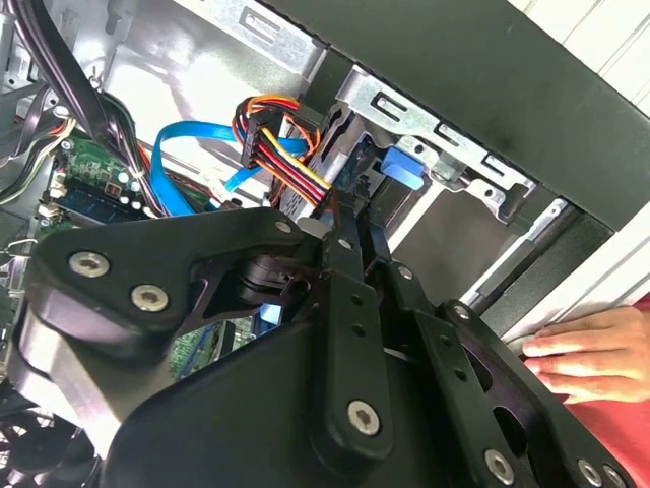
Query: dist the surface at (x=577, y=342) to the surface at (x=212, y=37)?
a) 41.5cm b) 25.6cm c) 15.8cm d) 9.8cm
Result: a) 41.5cm
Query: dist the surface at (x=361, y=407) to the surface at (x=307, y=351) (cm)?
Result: 1.9cm
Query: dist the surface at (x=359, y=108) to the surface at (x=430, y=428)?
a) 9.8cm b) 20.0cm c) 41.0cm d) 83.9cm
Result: a) 9.8cm
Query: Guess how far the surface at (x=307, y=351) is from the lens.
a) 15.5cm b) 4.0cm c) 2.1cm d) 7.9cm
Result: d) 7.9cm
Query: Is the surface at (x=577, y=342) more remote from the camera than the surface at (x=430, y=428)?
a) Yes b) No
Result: a) Yes
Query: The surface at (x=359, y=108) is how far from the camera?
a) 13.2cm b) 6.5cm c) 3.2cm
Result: a) 13.2cm
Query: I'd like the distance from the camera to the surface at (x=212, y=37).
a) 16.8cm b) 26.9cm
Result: b) 26.9cm
